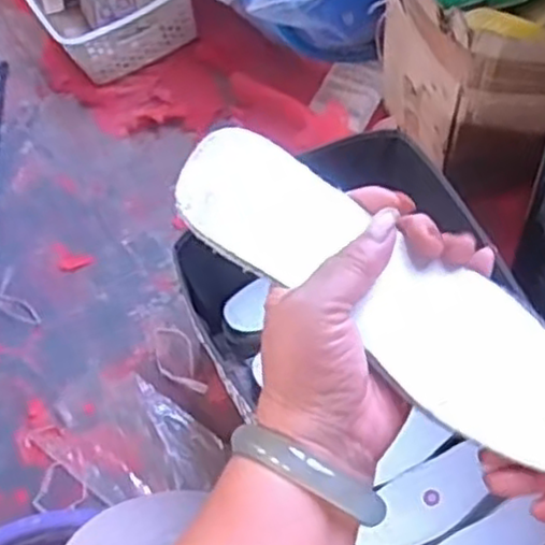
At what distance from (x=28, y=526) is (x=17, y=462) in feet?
0.509

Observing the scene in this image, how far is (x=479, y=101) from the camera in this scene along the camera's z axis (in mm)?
785

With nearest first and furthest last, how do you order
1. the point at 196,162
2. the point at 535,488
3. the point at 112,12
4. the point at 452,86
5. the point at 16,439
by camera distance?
1. the point at 535,488
2. the point at 196,162
3. the point at 452,86
4. the point at 16,439
5. the point at 112,12

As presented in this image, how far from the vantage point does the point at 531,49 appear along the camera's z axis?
2.372ft

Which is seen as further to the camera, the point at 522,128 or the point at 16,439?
the point at 16,439

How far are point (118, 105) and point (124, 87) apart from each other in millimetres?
32

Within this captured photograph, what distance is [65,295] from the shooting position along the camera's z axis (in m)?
0.970

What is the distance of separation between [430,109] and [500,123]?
95 millimetres

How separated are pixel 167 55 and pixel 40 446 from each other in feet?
1.859

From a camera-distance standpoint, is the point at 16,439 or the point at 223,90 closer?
the point at 16,439

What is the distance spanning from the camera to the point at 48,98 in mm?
1142

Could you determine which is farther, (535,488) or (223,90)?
(223,90)

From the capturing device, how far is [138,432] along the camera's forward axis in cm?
86.8

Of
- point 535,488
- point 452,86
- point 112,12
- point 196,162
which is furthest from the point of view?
point 112,12

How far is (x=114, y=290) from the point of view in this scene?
0.967 meters

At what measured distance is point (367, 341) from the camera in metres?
0.333

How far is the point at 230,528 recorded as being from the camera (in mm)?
300

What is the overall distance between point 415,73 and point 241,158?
1.915 ft

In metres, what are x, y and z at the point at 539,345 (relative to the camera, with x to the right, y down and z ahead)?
(0.122, 0.033, 0.332)

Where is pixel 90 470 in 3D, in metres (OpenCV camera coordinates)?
(-0.197, 0.221, 0.859)

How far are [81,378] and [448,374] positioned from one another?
0.650 metres

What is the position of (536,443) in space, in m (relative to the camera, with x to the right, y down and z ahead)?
(0.116, 0.075, 0.315)

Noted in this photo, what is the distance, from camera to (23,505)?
2.789 ft
